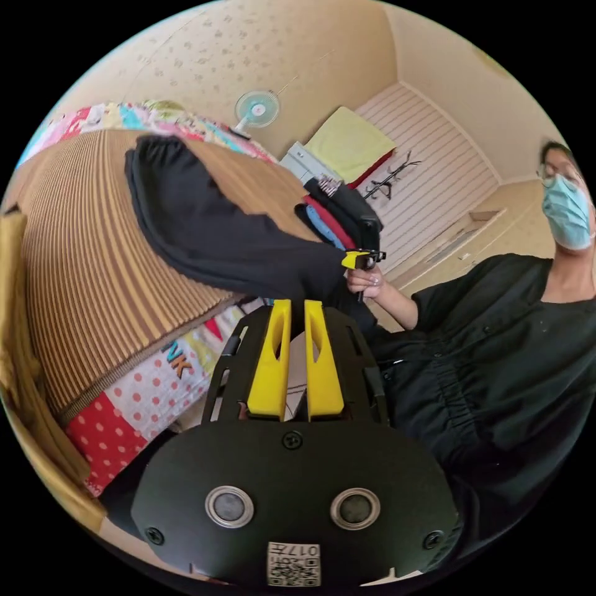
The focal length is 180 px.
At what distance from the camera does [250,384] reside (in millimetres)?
69

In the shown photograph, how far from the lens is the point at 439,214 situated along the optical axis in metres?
1.941

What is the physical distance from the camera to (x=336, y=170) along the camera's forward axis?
2039 mm

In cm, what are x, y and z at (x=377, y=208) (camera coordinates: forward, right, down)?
(225.7, 115.9, -143.0)

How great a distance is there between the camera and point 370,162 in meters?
1.840

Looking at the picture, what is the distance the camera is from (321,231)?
2.653 ft

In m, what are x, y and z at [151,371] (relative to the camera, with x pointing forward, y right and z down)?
(0.168, -0.192, 0.088)

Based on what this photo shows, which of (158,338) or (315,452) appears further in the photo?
(158,338)

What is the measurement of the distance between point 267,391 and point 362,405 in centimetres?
3.9

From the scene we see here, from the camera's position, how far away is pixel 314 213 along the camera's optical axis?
2.555 ft

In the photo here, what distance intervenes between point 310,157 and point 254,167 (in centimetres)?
170.2

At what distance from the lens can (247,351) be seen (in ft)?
0.271

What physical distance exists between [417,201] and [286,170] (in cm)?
204.1

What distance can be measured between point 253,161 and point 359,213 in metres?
0.809

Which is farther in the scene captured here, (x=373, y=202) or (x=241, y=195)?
(x=373, y=202)

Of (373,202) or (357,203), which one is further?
(373,202)

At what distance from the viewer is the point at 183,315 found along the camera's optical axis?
0.762 feet

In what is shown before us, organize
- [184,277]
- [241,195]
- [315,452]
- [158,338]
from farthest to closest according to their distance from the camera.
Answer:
[241,195] → [184,277] → [158,338] → [315,452]

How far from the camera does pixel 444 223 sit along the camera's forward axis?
196.6cm

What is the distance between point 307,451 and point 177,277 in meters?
0.310

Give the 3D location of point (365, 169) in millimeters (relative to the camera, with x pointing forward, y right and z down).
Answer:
(1916, 910, -1858)

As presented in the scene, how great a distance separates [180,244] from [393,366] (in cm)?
48.7

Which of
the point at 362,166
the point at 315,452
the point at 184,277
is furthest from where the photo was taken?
the point at 362,166
